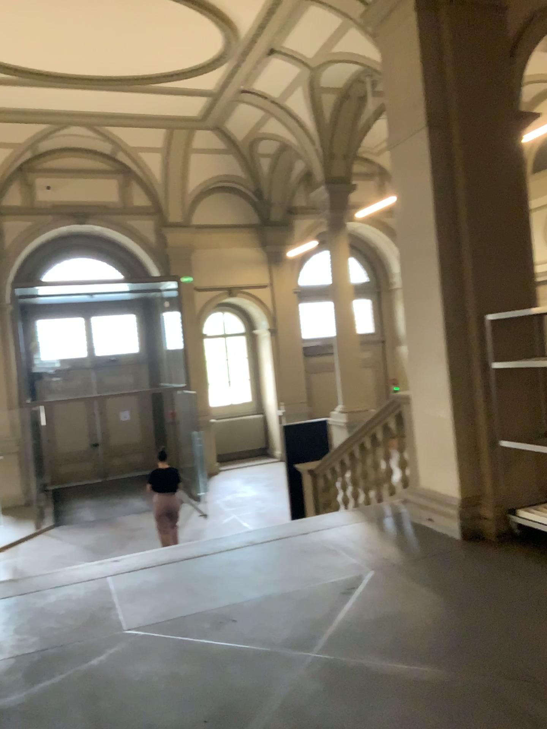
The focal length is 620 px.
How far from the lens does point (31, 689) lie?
9.69 ft

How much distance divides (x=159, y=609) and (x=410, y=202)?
11.3ft

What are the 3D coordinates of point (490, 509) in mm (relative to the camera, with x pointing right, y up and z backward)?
(1631, -1116, -4664)

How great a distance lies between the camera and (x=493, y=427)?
4680mm

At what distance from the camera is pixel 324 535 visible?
493 cm

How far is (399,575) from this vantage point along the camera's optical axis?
396 centimetres

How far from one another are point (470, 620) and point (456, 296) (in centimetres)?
235

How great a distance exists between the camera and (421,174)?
15.5 feet

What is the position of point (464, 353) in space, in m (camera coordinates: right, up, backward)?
(1.43, 0.07, -4.66)

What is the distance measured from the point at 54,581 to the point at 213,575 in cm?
118

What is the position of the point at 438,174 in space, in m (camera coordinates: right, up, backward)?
(1.25, 1.44, -4.69)

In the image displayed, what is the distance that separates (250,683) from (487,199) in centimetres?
364

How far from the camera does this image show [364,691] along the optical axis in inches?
106

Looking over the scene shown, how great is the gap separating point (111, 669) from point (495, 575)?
2331 mm

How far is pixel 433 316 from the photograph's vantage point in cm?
487

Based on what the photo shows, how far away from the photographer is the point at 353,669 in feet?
9.42

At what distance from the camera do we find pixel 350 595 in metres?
3.72
